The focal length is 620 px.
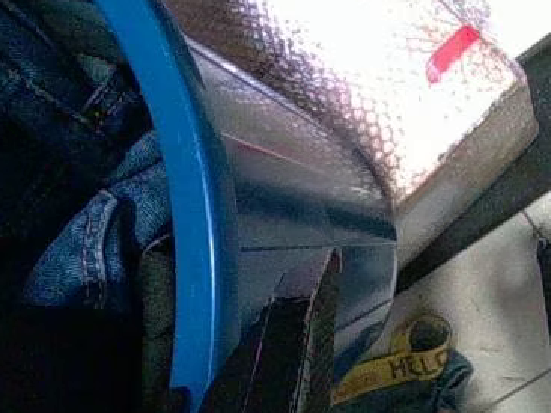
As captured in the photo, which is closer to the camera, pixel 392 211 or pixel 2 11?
pixel 2 11

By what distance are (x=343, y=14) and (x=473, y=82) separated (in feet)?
0.394

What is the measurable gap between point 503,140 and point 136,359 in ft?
1.450

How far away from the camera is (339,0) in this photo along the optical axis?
0.484m

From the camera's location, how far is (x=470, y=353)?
660mm

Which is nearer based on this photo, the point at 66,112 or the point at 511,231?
the point at 66,112

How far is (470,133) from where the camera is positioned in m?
0.440

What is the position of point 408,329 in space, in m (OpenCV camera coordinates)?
(0.154, 0.142, 0.693)

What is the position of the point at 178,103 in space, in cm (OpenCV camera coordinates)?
(-2.5, -2.7, 16.3)

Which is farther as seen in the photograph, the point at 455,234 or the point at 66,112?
the point at 455,234

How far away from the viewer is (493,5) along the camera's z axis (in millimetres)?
622

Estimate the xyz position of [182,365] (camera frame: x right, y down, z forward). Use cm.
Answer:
(-2.0, 3.4, 13.7)

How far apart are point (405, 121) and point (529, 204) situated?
0.891ft

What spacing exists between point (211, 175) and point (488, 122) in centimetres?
34.8

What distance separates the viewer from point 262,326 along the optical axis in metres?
0.091

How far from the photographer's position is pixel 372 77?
463 mm

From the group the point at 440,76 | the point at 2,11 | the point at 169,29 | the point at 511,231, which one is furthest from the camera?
the point at 511,231

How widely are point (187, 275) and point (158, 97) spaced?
4.9 centimetres

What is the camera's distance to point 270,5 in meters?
0.517

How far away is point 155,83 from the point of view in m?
0.168

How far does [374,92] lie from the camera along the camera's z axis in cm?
46.1

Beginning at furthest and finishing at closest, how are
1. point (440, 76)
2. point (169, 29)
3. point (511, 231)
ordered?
point (511, 231)
point (440, 76)
point (169, 29)

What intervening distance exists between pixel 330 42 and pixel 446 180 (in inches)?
5.79
